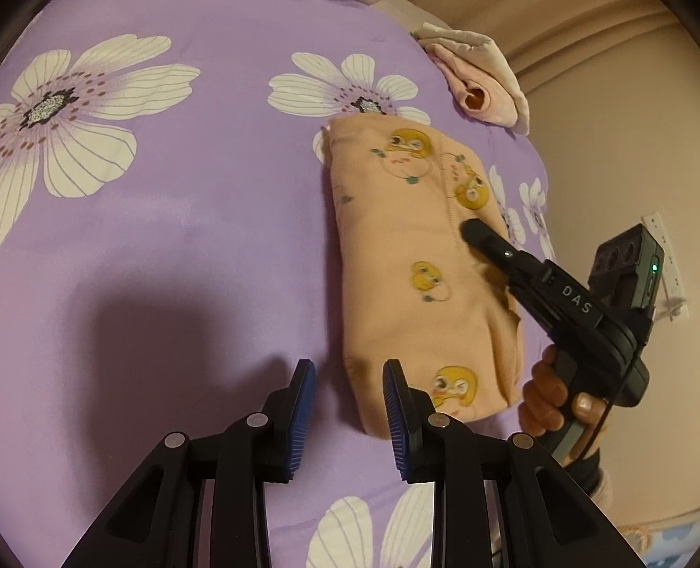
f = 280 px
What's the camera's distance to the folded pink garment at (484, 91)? 364 millimeters
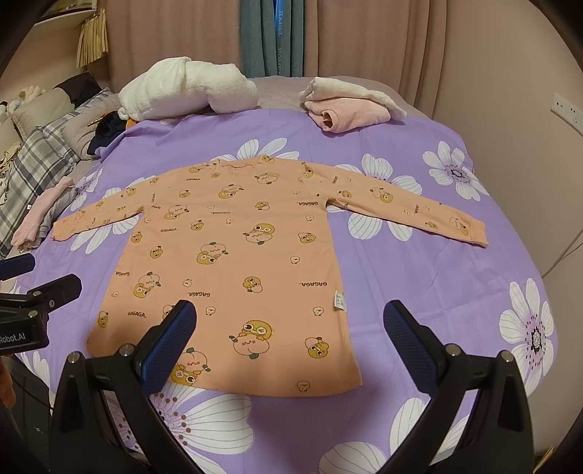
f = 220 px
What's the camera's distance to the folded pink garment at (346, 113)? 493 millimeters
